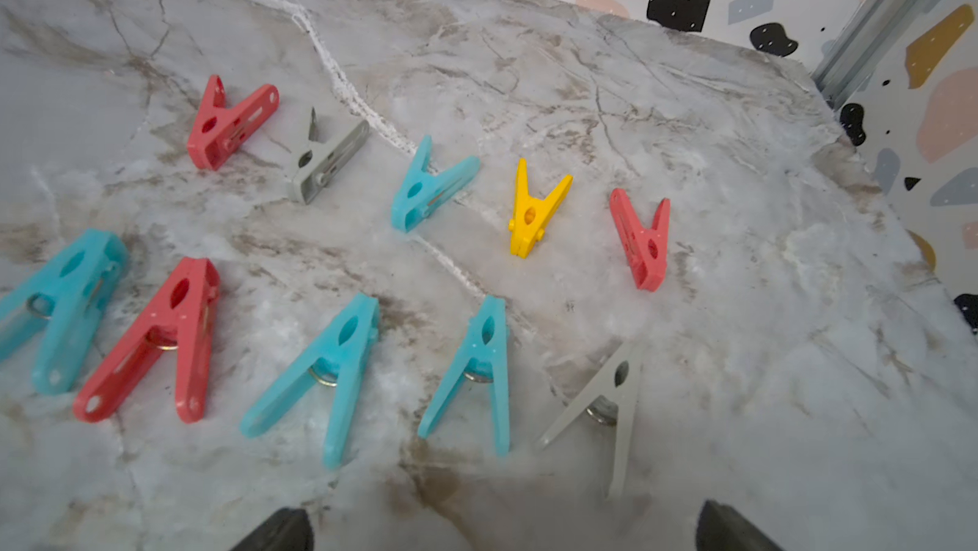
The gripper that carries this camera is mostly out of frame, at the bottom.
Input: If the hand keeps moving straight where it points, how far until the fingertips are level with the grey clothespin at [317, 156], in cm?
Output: Looks like 12.8 centimeters.
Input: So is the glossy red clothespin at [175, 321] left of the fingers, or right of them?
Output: The answer is left.
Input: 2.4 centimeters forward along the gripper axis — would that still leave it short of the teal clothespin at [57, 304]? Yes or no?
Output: yes
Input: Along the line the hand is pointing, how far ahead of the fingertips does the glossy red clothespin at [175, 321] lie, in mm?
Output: 53 millimeters along the approach axis.
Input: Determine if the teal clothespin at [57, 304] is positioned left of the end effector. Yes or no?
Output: yes
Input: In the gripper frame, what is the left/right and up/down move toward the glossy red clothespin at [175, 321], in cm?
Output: You'd move 10.9 centimeters to the left and 2.0 centimeters up.
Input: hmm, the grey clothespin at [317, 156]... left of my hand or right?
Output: Looks like left.
